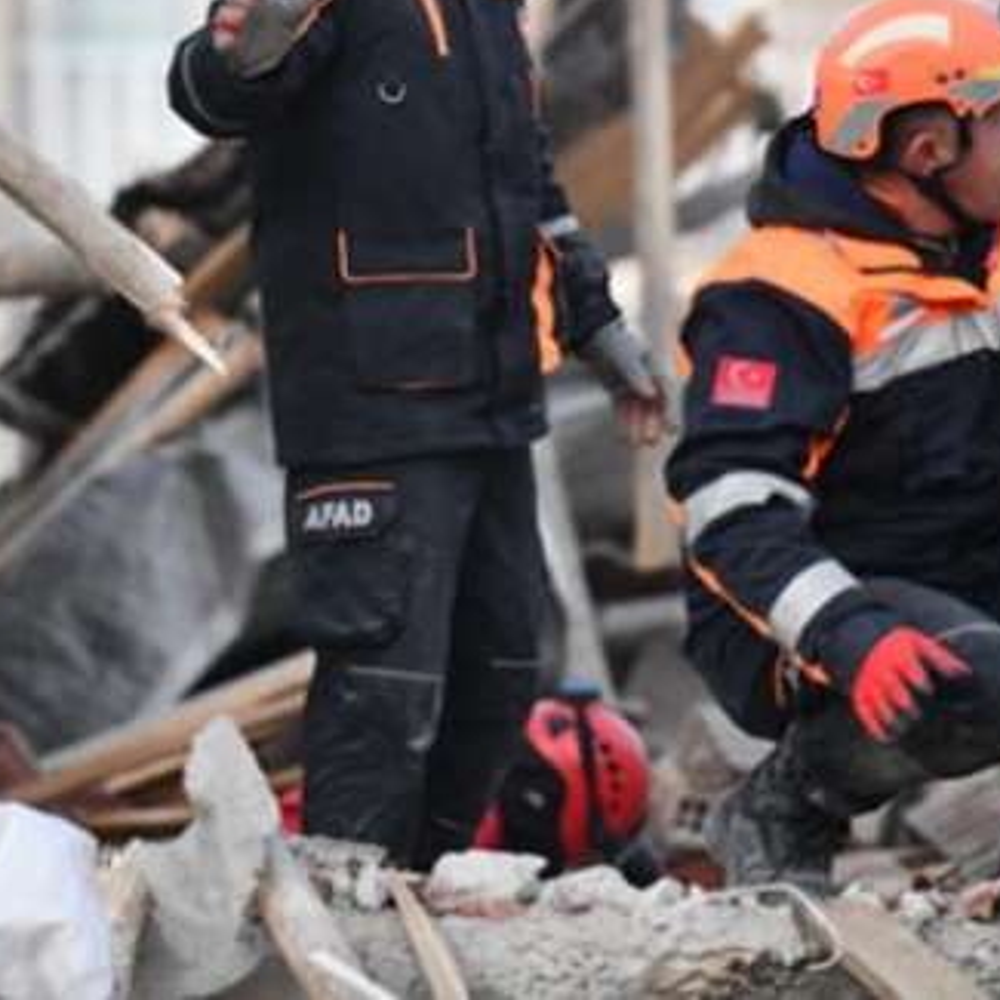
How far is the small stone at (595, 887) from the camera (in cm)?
1110.5
